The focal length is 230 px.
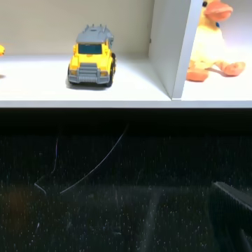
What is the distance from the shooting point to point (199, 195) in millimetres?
304

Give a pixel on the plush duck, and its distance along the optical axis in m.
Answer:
[213,38], 0.372 m

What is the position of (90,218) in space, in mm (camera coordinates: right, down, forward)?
(-41, 106, 258)

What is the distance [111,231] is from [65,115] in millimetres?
259

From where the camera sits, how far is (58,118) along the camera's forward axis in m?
0.433

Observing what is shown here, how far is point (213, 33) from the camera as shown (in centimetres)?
37.2

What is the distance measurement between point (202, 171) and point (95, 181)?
0.152m

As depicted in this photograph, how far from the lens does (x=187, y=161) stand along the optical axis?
0.357 metres

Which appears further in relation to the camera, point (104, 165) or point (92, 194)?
point (104, 165)

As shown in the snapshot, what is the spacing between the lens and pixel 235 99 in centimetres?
33.4

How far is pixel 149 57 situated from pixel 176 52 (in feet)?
0.470

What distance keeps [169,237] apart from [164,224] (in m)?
0.015

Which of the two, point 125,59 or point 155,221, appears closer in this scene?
point 155,221

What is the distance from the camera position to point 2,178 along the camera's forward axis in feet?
0.957

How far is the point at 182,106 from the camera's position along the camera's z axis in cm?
33.1

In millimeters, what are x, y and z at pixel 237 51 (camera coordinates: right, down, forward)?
(202, -139, 464)

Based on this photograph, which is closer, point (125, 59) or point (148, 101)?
point (148, 101)

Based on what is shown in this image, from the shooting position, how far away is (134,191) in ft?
0.977
